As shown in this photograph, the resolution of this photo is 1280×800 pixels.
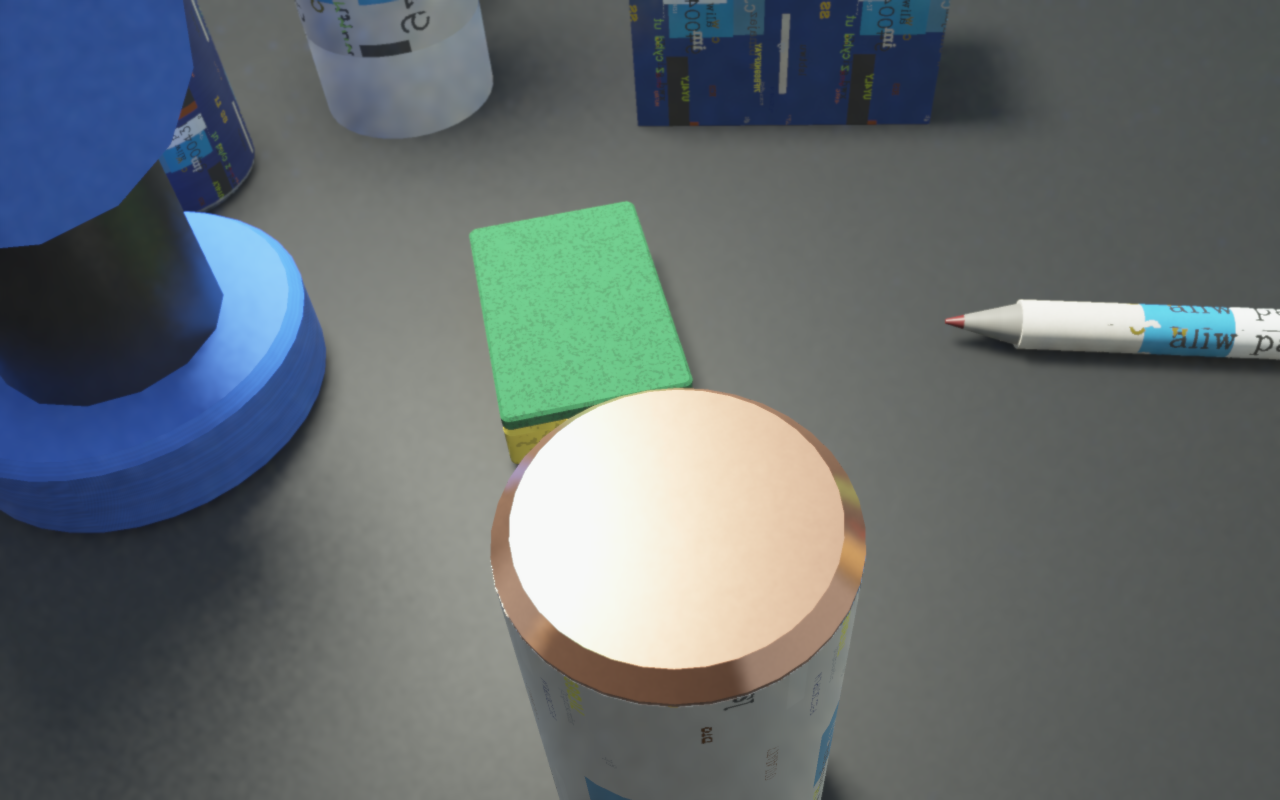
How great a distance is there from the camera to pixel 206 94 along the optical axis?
0.42 metres

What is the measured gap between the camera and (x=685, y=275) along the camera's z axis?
406 mm

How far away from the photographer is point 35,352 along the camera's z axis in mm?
314

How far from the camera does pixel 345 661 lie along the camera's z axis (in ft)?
1.01

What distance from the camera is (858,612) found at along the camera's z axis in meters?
0.31

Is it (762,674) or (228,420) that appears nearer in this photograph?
(762,674)

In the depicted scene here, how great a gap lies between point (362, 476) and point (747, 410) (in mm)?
188

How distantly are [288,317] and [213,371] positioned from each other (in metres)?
0.03

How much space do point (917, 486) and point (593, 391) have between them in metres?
0.10

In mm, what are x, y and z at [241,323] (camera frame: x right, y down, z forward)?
(-130, -25, 352)

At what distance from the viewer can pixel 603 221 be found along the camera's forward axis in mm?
391

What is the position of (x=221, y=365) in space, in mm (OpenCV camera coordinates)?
(-132, -11, 340)

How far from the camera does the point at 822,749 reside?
0.714 feet

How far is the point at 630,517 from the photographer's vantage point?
7.38 inches

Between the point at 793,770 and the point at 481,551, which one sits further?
the point at 481,551

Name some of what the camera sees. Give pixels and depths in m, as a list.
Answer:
- sponge (572, 318): 0.359 m

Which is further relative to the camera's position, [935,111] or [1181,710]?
[935,111]

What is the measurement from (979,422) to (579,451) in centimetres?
19.7
